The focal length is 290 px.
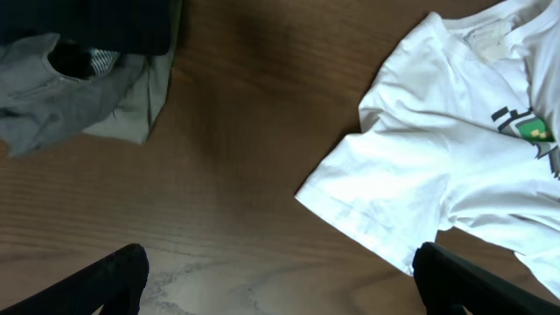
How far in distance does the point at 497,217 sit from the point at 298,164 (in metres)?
0.277

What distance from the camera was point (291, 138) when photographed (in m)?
0.318

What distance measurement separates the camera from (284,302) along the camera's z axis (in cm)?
29.9

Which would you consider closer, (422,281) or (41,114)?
(422,281)

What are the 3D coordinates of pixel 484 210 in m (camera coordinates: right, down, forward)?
(0.261, 0.068, 0.364)

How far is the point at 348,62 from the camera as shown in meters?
0.342

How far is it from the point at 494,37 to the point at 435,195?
247 mm

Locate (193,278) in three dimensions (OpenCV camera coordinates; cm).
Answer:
(-8.8, 12.0, 28.2)

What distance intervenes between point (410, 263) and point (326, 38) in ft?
0.932

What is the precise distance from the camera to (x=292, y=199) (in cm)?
31.2

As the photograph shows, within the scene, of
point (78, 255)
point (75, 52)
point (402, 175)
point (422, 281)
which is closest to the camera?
point (422, 281)

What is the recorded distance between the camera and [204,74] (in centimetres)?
30.3

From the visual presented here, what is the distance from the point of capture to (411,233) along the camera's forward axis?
33.9 cm

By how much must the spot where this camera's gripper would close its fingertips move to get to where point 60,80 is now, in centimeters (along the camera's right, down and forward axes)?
(-14.0, -8.3, 8.4)

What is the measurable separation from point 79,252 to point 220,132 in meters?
0.174

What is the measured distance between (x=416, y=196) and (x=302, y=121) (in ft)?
0.549

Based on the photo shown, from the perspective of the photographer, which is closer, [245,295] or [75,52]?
[75,52]

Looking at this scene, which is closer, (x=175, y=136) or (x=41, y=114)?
(x=41, y=114)

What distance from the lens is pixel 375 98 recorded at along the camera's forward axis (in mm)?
342

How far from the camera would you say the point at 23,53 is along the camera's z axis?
175 mm

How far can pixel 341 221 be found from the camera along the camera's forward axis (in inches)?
12.61

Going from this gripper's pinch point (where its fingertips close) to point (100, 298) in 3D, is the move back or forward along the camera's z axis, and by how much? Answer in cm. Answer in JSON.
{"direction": "back", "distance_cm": 2.4}

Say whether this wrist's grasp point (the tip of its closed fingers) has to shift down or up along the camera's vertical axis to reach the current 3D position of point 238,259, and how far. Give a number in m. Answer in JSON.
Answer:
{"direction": "down", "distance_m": 0.071}

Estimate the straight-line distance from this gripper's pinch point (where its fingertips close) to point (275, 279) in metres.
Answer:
0.225

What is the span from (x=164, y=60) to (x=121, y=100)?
6.2 cm

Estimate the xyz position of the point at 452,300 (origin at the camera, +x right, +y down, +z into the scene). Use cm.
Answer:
(4.8, 4.0, 7.8)

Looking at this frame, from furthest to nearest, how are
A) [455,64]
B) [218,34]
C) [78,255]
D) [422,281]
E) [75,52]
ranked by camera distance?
1. [455,64]
2. [218,34]
3. [78,255]
4. [75,52]
5. [422,281]
